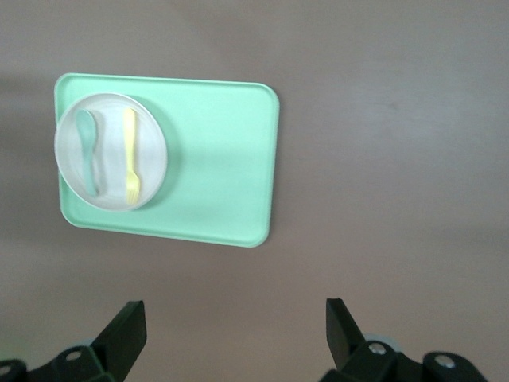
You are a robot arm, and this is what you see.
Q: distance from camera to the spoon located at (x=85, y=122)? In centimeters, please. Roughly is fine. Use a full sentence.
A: The spoon located at (x=85, y=122) lies at roughly 51 cm from the camera.
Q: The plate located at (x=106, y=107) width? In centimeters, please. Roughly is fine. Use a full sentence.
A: The plate located at (x=106, y=107) is roughly 19 cm across.
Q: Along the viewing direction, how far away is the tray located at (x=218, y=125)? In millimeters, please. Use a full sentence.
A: The range from the camera to the tray located at (x=218, y=125) is 498 mm.
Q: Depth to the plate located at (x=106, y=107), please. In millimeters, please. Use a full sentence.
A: Looking through the camera, the plate located at (x=106, y=107) is about 510 mm away.
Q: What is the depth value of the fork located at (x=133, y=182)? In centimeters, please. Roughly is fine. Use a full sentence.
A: The distance from the camera to the fork located at (x=133, y=182) is 53 cm.
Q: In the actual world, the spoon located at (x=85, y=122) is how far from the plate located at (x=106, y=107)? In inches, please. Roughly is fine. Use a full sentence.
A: A string stretched from the spoon located at (x=85, y=122) to the plate located at (x=106, y=107) would measure 2 in.
